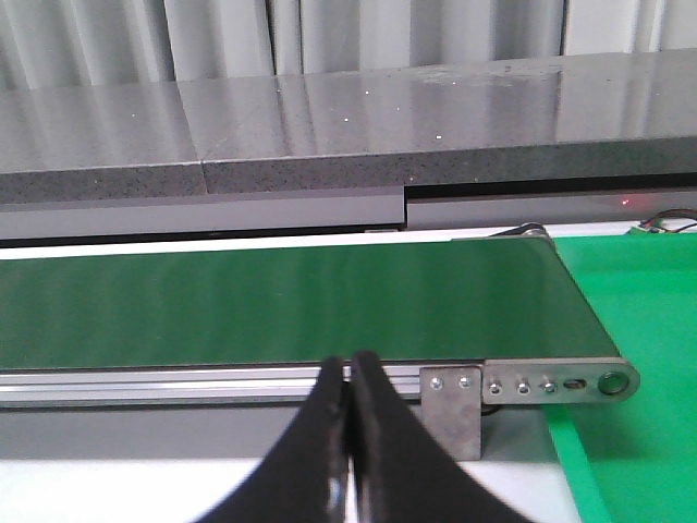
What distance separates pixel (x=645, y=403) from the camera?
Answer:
Maybe 348 mm.
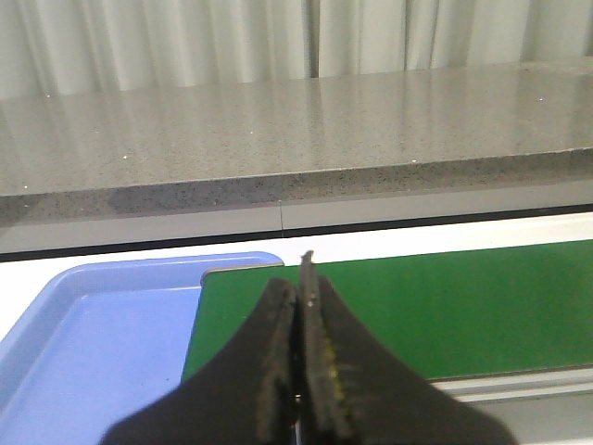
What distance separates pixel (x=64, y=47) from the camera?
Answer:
Maybe 1048 mm.
